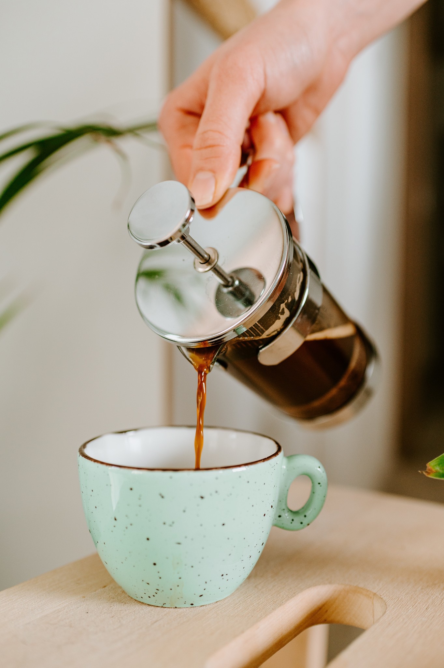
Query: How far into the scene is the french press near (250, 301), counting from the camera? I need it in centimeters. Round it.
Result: 37 centimeters.
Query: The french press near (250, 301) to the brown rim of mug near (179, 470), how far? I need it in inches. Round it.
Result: 3 inches.
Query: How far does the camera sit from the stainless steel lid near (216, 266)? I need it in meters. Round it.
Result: 0.38 meters.
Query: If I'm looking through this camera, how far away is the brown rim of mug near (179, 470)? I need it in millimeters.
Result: 351 millimeters.
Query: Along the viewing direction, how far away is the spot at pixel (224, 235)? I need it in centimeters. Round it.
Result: 40 centimeters.
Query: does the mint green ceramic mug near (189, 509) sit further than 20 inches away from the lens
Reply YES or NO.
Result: NO.
